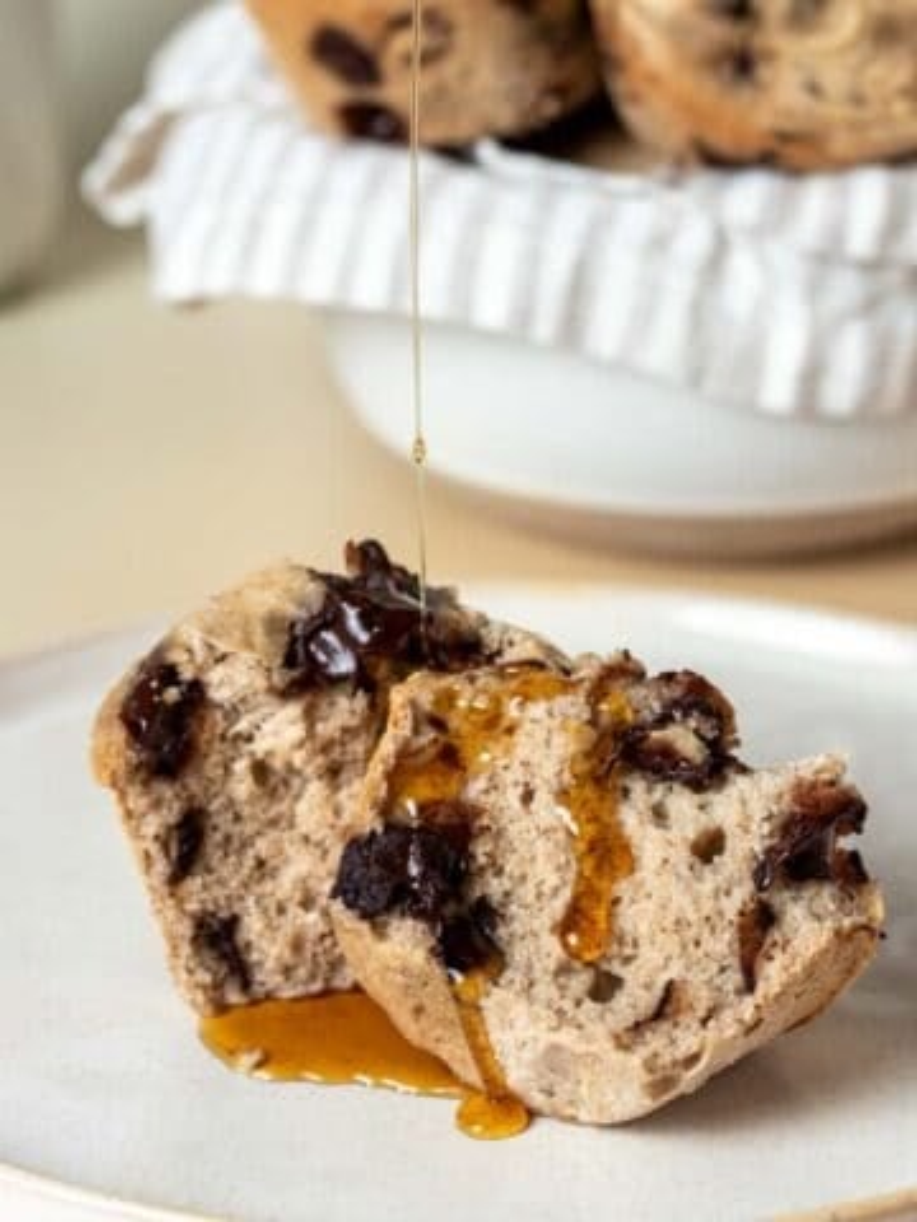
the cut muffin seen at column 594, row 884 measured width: 6.3 centimetres.
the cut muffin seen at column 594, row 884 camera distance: 48.0 centimetres.
